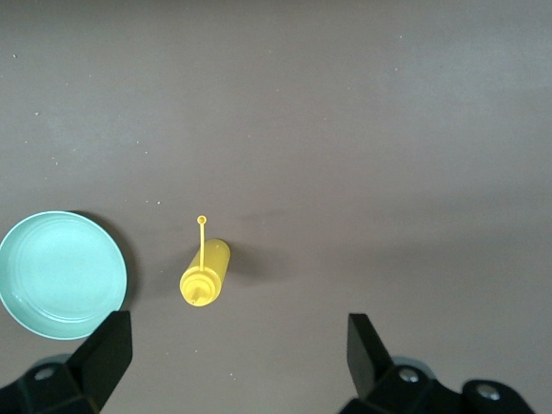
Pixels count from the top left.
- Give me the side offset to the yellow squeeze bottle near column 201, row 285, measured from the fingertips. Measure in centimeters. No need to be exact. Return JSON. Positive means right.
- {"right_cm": -6}
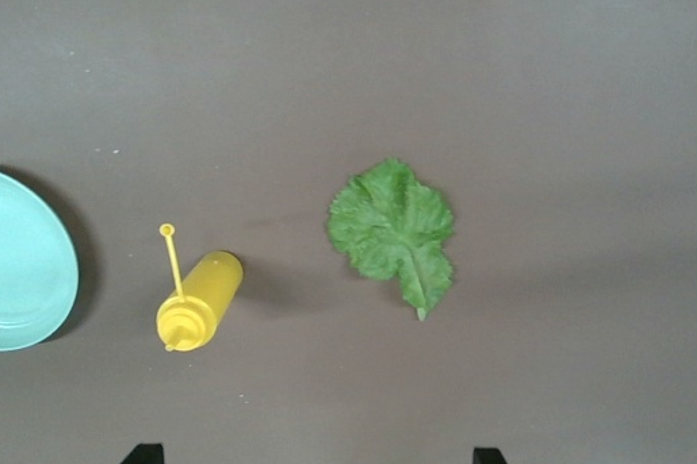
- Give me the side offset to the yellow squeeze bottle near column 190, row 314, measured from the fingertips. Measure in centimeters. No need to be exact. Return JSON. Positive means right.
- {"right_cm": -12}
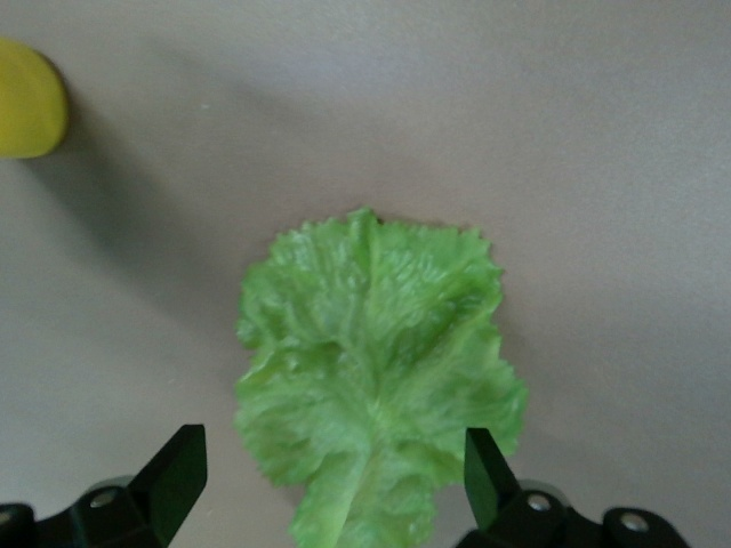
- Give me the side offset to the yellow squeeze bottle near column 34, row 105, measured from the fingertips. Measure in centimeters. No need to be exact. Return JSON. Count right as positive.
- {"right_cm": -12}
